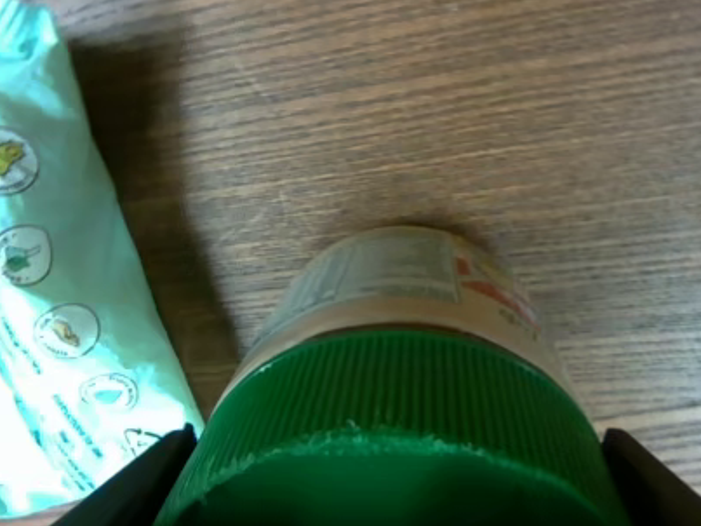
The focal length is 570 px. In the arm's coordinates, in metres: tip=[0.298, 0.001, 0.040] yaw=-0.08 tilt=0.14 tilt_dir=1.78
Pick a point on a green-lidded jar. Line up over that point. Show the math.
Green-lidded jar: pixel (399, 445)
Going straight down, the gripper lands at: (405, 328)
Offset right in the image ≈ 0.002 m
Offset up in the image ≈ 0.026 m, after correcting for the viewing angle (in raw pixels, the point is below the landing spot)
Image right, in the arm's axes = (cos(yaw), sin(yaw)) = (cos(-0.08), sin(-0.08)) = (0.997, -0.080)
Image up, in the arm's axes = (-sin(yaw), cos(yaw)) = (0.080, 0.997)
Move = offset right × image right + offset up × image up = 0.002 × (0.997, -0.080) + 0.026 × (0.080, 0.997) = (0.004, 0.026) m
Target = tip + move = (0.298, 0.001) + (0.004, 0.026) = (0.302, 0.027) m
Distance to move = √(0.004² + 0.026²) = 0.026 m
Lined up before the move (within 0.02 m)? 0.026 ≥ 0.02, so no
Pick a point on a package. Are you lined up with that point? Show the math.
Package: pixel (6, 326)
Going straight down, the gripper lands at: (405, 328)
Offset right in the image ≈ -0.081 m
Offset up in the image ≈ 0.012 m
Image right, in the arm's axes = (cos(yaw), sin(yaw)) = (cos(-0.08), sin(-0.08)) = (0.997, -0.080)
Image up, in the arm's axes = (-sin(yaw), cos(yaw)) = (0.080, 0.997)
Move = offset right × image right + offset up × image up = -0.081 × (0.997, -0.080) + 0.012 × (0.080, 0.997) = (-0.080, 0.018) m
Target = tip + move = (0.298, 0.001) + (-0.080, 0.018) = (0.218, 0.019) m
Distance to move = √((-0.080)² + 0.018²) = 0.082 m
Lined up (within 0.02 m)? 0.082 ≥ 0.02, so no
